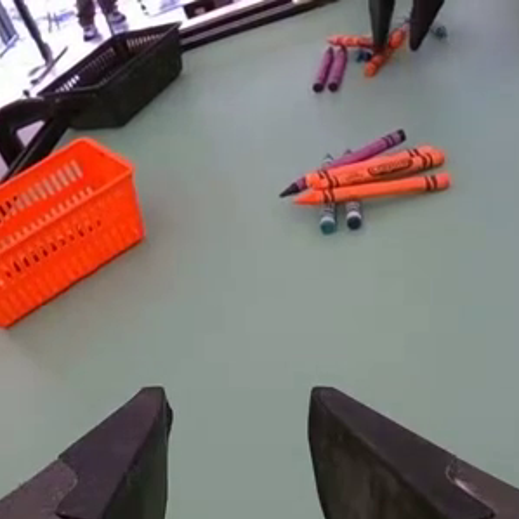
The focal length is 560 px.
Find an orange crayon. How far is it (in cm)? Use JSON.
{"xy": [410, 162], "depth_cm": 35.8}
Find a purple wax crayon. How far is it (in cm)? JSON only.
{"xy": [341, 52], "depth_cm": 52.1}
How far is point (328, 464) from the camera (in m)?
0.093
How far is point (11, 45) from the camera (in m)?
3.405
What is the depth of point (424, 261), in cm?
30.7
